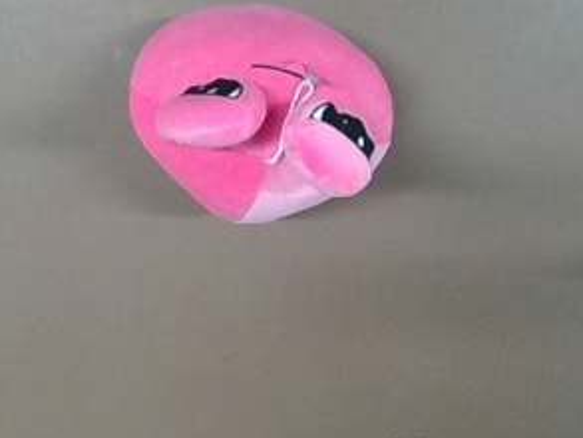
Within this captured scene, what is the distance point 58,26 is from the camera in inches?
23.02

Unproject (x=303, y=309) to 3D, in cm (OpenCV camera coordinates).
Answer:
(0.8, 7.4, 64.2)

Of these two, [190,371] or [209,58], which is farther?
[190,371]

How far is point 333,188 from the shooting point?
43.4 centimetres

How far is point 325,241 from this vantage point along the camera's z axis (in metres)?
0.633

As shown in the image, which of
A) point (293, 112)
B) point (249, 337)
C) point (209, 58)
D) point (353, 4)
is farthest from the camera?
point (249, 337)

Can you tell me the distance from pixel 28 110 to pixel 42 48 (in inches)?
1.97

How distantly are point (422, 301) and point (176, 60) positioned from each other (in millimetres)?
290

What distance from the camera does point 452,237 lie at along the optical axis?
639 millimetres

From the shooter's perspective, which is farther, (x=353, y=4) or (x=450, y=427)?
(x=450, y=427)

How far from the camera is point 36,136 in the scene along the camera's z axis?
0.599 m

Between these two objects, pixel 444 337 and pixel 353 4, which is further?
pixel 444 337

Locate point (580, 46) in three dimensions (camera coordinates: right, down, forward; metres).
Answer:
(0.222, -0.134, 0.617)

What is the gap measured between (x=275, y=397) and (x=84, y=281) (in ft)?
0.613

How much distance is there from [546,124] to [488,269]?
124mm

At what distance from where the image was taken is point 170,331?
25.10 inches

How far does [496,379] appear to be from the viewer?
664 mm

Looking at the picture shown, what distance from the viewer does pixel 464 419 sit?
669 mm

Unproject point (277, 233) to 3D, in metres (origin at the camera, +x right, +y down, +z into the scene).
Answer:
(-0.013, 0.012, 0.628)

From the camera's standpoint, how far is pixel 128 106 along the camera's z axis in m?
0.600

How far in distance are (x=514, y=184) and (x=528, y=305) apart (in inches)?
4.00

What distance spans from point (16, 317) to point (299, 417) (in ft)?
0.826

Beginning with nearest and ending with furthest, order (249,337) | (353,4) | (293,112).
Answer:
(293,112), (353,4), (249,337)
